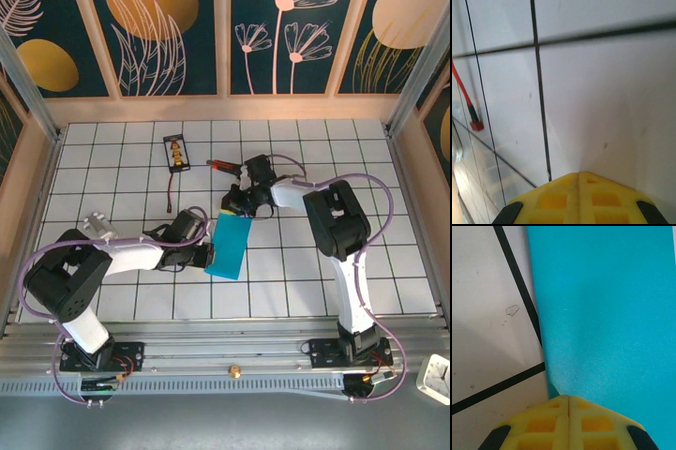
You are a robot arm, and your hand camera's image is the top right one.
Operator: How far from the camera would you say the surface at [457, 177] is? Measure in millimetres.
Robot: 545 millimetres.
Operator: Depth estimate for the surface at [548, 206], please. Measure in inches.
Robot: 2.9 inches.
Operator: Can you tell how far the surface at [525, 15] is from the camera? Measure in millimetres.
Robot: 98 millimetres.
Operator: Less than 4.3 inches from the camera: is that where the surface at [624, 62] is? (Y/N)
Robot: Y.
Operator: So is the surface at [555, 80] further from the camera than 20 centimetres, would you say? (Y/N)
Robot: N.
